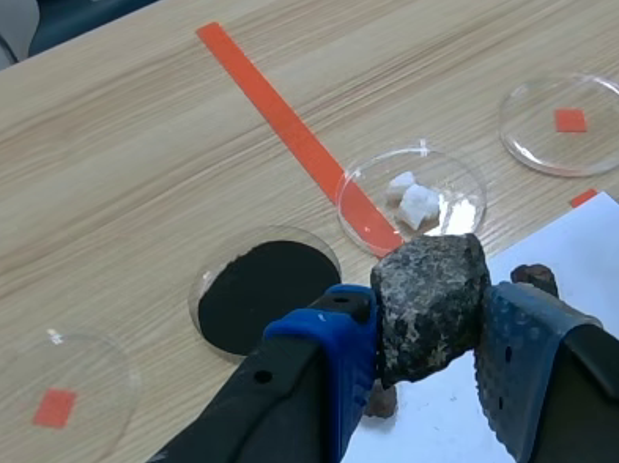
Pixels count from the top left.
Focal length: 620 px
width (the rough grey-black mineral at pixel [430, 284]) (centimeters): 2.4
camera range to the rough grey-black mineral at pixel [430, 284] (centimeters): 14.4
